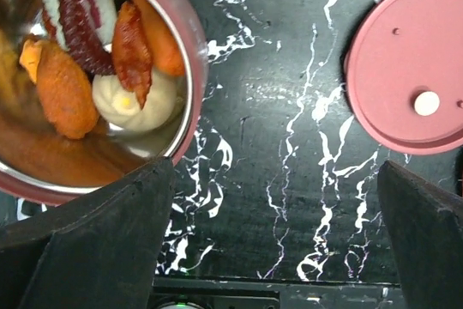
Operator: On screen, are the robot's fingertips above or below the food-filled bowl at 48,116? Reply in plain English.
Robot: The robot's fingertips appear below the food-filled bowl at 48,116 in the image.
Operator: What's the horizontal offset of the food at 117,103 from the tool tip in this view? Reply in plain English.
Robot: The left-right offset of the food at 117,103 with respect to the end effector is 10.8 cm to the left.
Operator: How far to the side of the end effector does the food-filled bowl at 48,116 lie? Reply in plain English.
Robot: The lateral offset of the food-filled bowl at 48,116 from the gripper fingertips is 15.6 cm to the left.
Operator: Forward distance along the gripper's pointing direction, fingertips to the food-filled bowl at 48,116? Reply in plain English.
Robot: Along the gripper's pointing direction, the food-filled bowl at 48,116 lies ahead of the fingertips by 8.1 cm.
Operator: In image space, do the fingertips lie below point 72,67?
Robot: Yes.
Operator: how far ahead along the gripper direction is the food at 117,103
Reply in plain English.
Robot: Along the gripper's pointing direction, the food at 117,103 lies ahead of the fingertips by 8.8 cm.
